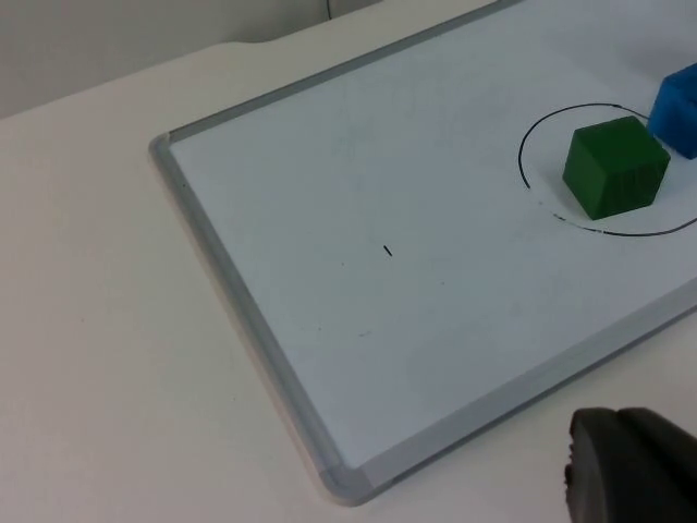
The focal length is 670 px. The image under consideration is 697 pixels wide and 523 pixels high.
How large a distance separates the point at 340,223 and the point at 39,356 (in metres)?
0.242

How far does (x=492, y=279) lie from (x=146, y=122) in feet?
1.236

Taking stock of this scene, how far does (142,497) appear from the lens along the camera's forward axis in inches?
16.03

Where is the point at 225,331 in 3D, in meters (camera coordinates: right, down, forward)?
(-0.091, 0.042, 0.481)

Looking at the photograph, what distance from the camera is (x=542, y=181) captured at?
540 millimetres

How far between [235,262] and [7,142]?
0.302 meters

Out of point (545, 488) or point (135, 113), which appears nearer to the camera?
point (545, 488)

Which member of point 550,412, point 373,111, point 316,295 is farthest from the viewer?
point 373,111

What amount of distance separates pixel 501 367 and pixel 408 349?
62 millimetres

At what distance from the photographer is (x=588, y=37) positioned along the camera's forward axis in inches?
26.00

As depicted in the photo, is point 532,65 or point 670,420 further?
point 532,65

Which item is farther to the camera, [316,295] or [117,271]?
[117,271]

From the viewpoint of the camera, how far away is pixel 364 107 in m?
0.628

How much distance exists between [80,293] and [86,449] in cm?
13.6

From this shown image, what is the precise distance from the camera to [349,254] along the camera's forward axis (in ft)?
1.683

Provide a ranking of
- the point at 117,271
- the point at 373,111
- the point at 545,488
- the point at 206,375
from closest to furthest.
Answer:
the point at 545,488
the point at 206,375
the point at 117,271
the point at 373,111

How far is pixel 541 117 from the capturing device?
0.591 m

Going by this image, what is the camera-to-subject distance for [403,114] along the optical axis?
61.5 cm

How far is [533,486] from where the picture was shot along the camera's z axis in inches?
15.27

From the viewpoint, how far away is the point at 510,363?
43.8cm

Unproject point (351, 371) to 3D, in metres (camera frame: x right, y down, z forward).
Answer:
(-0.001, 0.065, 0.447)

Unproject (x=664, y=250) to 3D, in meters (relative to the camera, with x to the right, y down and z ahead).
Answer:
(0.224, -0.017, 0.484)

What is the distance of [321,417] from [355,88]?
1.147 feet
